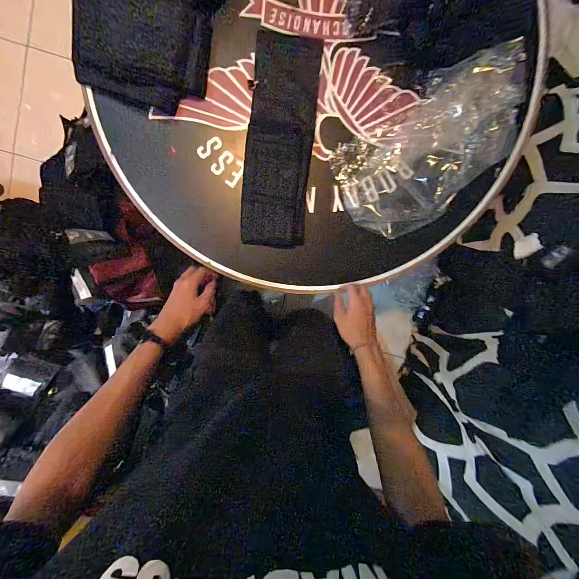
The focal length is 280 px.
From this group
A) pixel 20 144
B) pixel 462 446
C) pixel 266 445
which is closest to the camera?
pixel 266 445

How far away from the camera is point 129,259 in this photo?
2.560 feet

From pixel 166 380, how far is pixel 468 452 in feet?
3.611

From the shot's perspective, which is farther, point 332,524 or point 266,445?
point 266,445

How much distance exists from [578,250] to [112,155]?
139.5 cm

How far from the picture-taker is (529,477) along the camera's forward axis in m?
0.979

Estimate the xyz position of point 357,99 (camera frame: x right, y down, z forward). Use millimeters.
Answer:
(146, -409, 602)

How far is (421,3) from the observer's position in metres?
0.538

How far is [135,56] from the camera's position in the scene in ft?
1.870

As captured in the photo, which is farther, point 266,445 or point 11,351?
point 11,351

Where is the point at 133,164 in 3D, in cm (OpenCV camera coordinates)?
(-34.1, -27.3, 61.2)

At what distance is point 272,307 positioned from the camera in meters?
0.554

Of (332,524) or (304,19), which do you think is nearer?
(332,524)

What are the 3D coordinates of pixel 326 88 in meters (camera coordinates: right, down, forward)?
(0.080, -0.429, 0.598)

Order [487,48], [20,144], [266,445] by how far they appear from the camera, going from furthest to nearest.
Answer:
[20,144] > [487,48] > [266,445]

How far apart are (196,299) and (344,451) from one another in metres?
0.349

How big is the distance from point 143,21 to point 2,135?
1.002 m

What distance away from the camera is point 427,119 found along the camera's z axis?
0.592 metres

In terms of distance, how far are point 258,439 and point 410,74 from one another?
757 millimetres

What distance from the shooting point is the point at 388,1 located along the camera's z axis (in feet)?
1.765

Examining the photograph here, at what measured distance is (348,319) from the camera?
54.8cm

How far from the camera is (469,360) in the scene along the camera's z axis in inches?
40.92

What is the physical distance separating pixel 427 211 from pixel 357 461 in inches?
20.51
